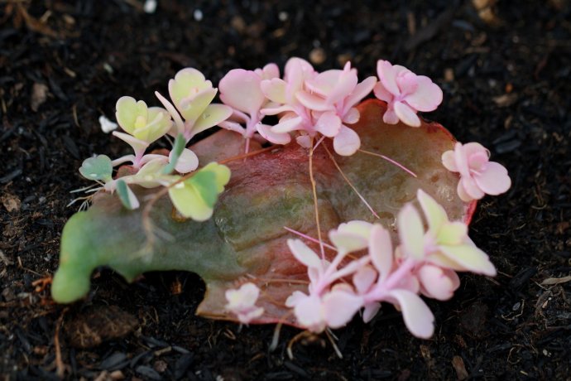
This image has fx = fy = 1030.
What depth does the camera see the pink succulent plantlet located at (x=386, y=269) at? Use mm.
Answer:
Approximately 151 millimetres.
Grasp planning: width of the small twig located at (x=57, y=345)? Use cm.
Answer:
Approximately 0.1 centimetres.
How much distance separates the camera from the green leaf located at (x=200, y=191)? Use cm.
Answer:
Approximately 15.4 centimetres.
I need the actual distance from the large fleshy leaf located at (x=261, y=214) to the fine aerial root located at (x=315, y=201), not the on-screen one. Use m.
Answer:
Approximately 0.009 metres.
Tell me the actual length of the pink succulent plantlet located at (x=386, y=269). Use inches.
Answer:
Approximately 1.1 inches.
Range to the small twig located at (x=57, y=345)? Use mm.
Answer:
Approximately 158 millimetres.
